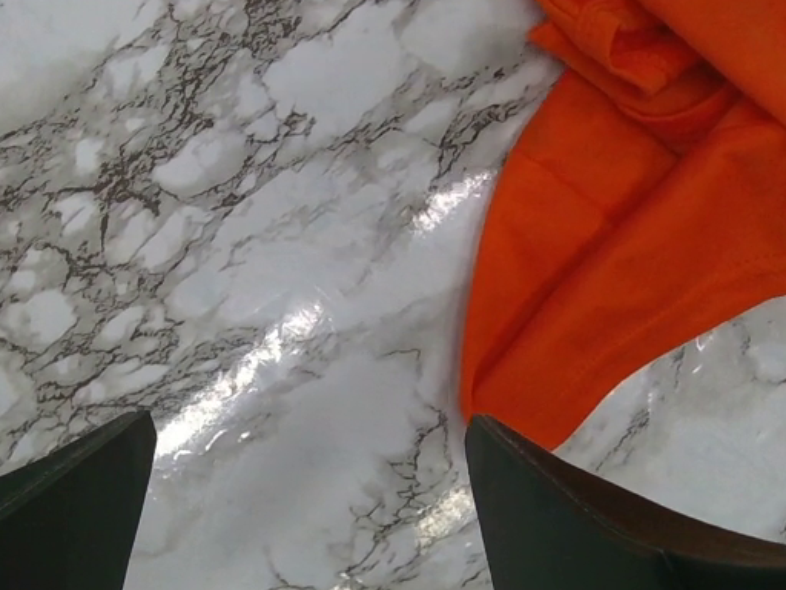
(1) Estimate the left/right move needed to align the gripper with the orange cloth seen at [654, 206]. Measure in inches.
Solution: Centering the tool tip on the orange cloth seen at [654, 206] calls for a sideways translation of 4.9 inches right.
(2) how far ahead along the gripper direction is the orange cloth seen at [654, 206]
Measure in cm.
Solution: Only counting the approach direction, the orange cloth seen at [654, 206] is forward of the fingertip plane by 10.0 centimeters.
